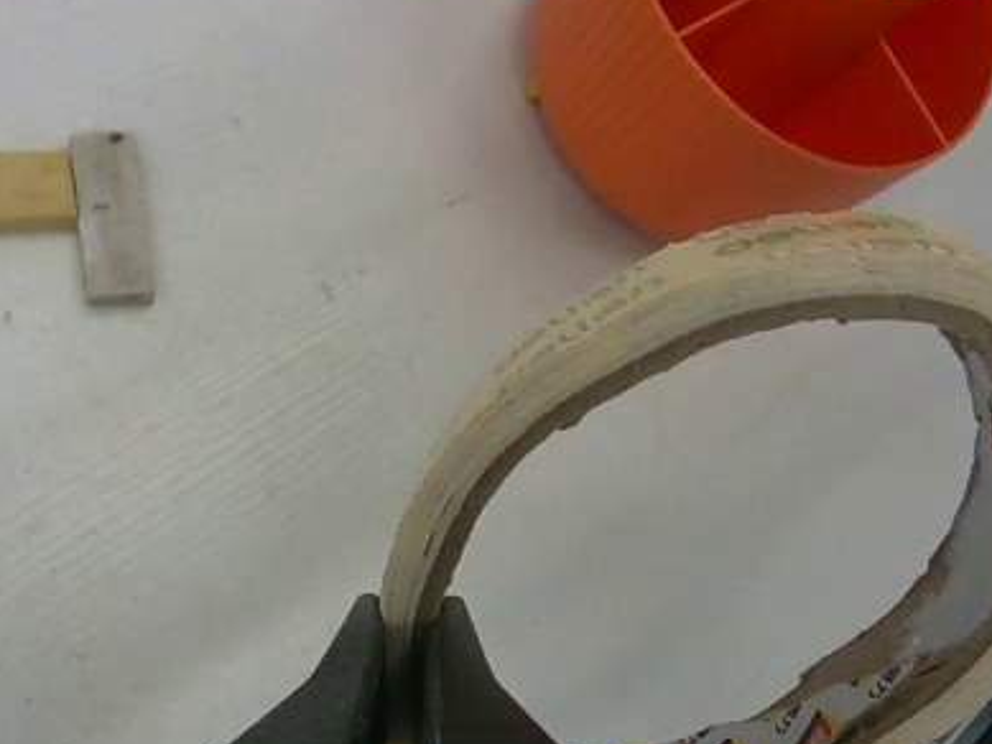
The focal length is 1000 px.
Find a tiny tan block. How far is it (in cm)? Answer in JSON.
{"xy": [16, 192], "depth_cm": 29.7}
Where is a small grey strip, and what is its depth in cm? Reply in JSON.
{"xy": [113, 215], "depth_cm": 30.7}
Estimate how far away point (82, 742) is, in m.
0.29
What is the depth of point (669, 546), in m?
0.37
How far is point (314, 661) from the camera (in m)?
0.32
